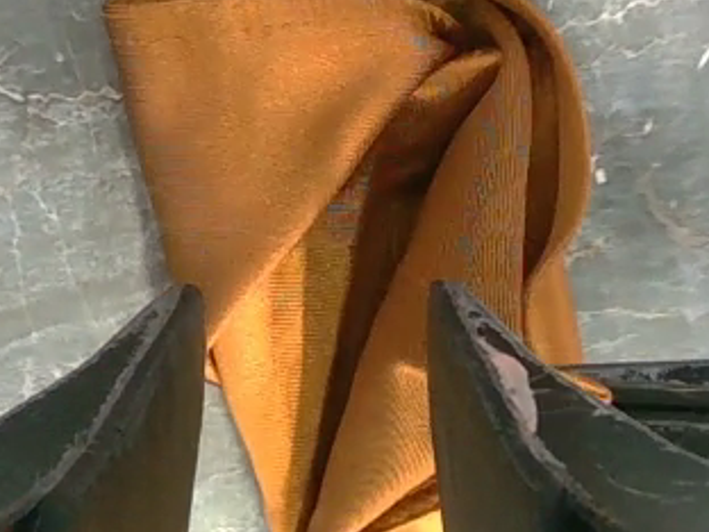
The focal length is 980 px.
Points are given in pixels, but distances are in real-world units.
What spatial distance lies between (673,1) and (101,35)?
12.4 cm

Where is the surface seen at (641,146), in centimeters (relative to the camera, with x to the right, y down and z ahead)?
(6.6, -2.8, 22.8)

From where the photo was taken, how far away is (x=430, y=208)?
187 millimetres

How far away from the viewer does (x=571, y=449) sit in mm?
88

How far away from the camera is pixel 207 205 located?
18.0cm

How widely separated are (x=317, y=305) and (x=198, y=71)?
0.05m

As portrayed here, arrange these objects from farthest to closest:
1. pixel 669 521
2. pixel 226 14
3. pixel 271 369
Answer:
1. pixel 271 369
2. pixel 226 14
3. pixel 669 521

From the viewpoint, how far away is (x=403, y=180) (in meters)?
0.19

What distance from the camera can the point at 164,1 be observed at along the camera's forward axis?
171mm

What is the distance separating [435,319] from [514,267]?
0.05 m

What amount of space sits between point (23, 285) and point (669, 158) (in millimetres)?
148

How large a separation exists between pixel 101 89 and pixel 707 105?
139 millimetres

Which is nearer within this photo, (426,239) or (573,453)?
(573,453)

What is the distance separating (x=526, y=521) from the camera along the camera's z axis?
0.257ft

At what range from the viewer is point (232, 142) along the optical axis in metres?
0.18

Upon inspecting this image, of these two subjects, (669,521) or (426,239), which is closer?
(669,521)

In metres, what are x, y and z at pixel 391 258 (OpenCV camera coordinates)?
(0.007, -0.002, 0.196)

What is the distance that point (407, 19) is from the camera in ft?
0.58

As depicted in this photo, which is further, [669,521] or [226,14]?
[226,14]

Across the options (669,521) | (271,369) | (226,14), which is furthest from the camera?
(271,369)

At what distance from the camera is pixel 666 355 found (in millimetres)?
259

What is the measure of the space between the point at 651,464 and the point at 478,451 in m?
0.02

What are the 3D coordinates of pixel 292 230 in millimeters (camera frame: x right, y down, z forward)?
(-12, -7, 180)
